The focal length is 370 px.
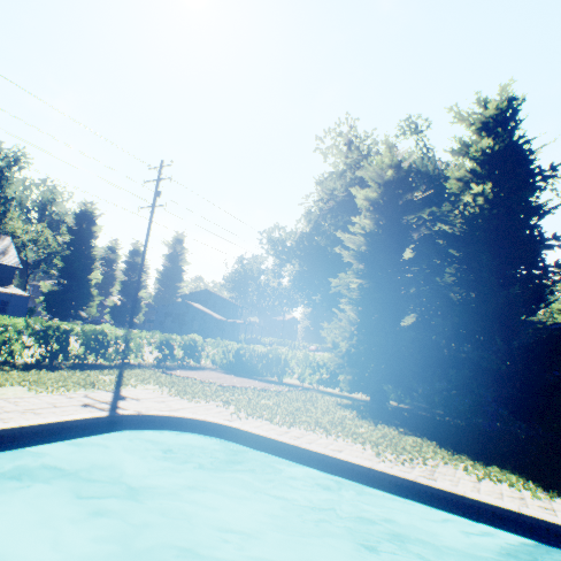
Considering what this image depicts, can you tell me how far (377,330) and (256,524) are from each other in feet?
32.2

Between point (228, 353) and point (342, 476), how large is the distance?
50.4ft

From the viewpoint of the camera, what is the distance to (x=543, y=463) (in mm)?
10374

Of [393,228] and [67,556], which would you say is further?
[393,228]

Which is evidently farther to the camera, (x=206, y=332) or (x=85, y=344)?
(x=206, y=332)

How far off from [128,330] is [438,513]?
1563 centimetres

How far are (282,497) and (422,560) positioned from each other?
2.96 m

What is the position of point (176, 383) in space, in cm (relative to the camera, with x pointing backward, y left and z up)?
(-1485, 426, -417)

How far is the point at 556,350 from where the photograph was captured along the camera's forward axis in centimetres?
1323

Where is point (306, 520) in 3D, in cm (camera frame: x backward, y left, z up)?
(-824, -54, -521)

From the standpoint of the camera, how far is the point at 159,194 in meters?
21.6

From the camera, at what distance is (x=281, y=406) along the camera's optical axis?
43.0 ft

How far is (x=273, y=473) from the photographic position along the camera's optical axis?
8790mm

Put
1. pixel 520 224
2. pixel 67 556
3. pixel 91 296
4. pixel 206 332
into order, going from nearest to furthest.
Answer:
pixel 67 556 < pixel 520 224 < pixel 91 296 < pixel 206 332

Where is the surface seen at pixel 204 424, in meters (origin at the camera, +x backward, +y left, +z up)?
(-9.70, 2.03, -3.79)

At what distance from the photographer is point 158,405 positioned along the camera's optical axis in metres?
10.7

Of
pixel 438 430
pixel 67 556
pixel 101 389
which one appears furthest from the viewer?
pixel 438 430

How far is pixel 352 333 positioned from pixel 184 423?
1011 centimetres

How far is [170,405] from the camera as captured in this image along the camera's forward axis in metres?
10.9

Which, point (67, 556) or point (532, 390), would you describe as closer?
point (67, 556)

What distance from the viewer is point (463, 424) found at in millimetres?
15023

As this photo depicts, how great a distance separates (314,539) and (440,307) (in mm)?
10034

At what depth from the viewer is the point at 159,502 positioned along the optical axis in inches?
368
